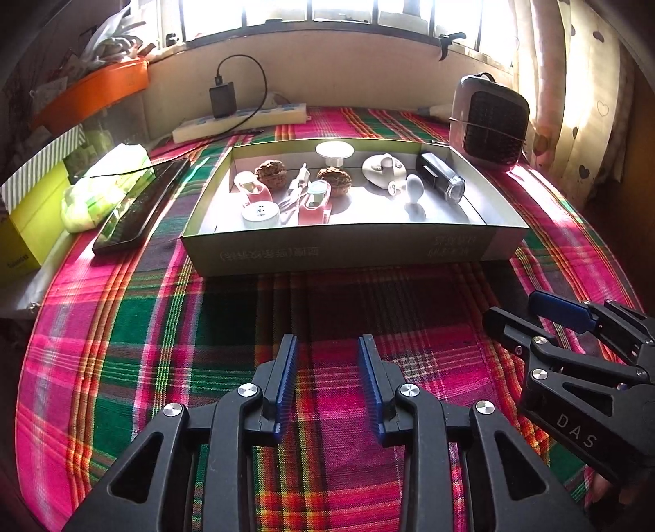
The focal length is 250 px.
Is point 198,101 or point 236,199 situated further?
point 198,101

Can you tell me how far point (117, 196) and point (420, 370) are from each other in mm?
352

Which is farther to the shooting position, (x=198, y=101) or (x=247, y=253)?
(x=198, y=101)

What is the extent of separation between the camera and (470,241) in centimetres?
15.0

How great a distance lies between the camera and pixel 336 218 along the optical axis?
19.3 cm

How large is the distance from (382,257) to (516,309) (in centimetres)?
10.7

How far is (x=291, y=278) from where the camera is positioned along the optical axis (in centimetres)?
15.6

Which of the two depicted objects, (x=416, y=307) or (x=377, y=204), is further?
(x=377, y=204)

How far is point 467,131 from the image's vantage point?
0.834 ft

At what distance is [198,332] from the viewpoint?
132 mm

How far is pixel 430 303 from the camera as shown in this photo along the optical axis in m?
0.146

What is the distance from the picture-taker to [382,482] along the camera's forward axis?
84mm

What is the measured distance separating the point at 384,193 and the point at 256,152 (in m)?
0.133

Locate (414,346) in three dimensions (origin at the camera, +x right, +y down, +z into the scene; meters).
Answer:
(0.048, 0.037, 0.128)

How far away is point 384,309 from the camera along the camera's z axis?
0.144 metres

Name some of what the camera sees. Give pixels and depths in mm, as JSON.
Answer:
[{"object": "pink-green plaid cloth", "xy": [123, 327], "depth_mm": 129}, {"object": "shallow grey cardboard box tray", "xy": [348, 250], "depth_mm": 146}]

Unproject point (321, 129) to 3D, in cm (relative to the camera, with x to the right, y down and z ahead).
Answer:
(-0.9, -23.8, 35.2)
